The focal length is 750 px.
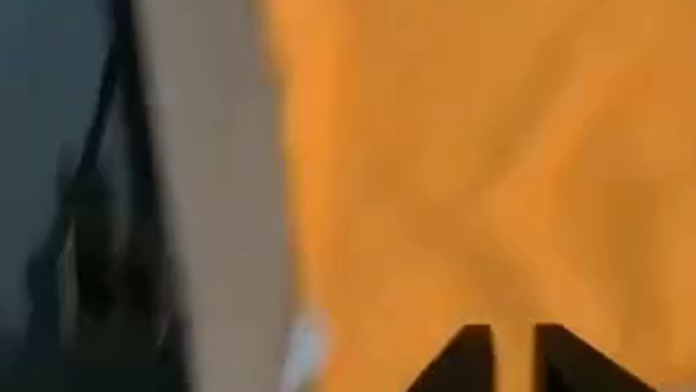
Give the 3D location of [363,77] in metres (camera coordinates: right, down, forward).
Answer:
(0.007, -0.047, 0.302)

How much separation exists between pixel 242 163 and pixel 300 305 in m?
0.070

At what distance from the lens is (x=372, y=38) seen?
30.4 cm

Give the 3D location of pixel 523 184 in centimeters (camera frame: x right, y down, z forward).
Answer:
(6.0, -0.4, 25.2)

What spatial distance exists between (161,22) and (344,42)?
113 millimetres

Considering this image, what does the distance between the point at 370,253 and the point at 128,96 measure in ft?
0.542

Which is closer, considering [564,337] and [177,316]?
[564,337]

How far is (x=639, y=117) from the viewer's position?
234 millimetres

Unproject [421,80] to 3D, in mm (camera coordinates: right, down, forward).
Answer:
(28, -44, 286)

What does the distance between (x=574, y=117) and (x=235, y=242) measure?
0.150m

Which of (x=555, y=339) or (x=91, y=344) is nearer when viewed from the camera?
(x=555, y=339)

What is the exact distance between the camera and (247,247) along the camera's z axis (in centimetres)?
31.6

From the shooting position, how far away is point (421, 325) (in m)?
0.262

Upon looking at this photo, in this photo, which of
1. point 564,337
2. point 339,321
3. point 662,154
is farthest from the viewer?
point 339,321

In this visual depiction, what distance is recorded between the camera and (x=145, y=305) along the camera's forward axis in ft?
1.030

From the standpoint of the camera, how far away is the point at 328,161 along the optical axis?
0.302 meters

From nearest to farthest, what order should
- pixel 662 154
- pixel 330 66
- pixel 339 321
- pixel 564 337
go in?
1. pixel 564 337
2. pixel 662 154
3. pixel 339 321
4. pixel 330 66

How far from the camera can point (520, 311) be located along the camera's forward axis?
242 millimetres

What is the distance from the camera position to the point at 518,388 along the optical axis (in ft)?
0.776

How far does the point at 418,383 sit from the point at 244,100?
265 millimetres

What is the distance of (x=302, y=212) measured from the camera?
0.303 m

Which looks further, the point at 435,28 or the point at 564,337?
the point at 435,28

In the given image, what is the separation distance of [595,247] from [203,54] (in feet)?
0.678
